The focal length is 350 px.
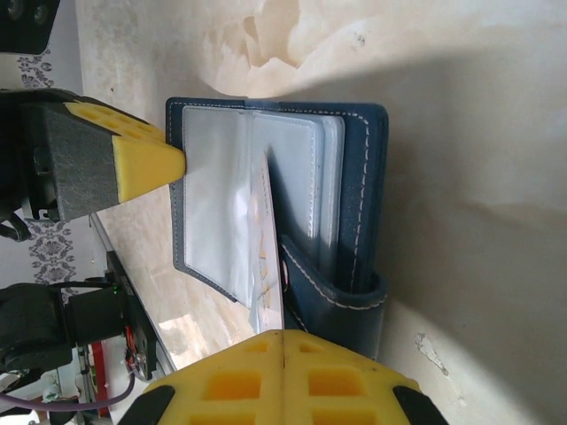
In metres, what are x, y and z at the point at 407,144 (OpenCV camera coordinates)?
(0.035, -0.020, 0.097)

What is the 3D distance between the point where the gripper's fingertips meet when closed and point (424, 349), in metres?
0.04

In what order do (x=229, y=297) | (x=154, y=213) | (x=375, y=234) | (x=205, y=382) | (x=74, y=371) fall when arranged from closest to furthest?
(x=205, y=382)
(x=375, y=234)
(x=229, y=297)
(x=154, y=213)
(x=74, y=371)

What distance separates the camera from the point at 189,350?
282 millimetres

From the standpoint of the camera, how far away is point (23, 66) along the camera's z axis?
0.53 meters

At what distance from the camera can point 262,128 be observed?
0.12 m

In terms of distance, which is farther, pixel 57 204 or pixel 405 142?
pixel 57 204

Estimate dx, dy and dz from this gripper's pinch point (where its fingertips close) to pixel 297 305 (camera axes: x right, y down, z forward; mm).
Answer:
(3, -10, 6)

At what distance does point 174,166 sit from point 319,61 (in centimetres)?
10.5

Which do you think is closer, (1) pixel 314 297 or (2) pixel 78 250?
(1) pixel 314 297

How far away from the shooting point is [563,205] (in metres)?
0.07

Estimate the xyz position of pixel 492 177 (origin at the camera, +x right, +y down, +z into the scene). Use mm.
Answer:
(48, -9, 80)

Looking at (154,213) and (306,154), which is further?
(154,213)

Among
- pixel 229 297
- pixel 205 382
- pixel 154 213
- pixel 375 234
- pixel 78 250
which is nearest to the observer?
pixel 205 382

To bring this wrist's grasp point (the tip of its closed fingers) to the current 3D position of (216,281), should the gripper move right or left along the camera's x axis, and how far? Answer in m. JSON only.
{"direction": "left", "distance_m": 0.037}

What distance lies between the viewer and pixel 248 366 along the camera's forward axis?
0.07 m

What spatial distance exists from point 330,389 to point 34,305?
414 mm

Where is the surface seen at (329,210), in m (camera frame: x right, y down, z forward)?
(0.012, -0.002, 0.093)

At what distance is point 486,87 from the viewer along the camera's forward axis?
0.08 m

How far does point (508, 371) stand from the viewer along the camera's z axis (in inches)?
3.27

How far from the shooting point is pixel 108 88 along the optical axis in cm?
39.6

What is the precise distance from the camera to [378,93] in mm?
102

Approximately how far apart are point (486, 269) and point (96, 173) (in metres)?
0.17

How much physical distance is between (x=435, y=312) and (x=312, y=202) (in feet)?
0.15

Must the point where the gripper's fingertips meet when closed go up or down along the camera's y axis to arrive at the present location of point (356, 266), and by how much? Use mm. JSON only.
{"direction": "up", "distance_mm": 22}

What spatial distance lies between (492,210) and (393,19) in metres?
0.06

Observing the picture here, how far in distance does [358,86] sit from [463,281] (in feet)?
0.21
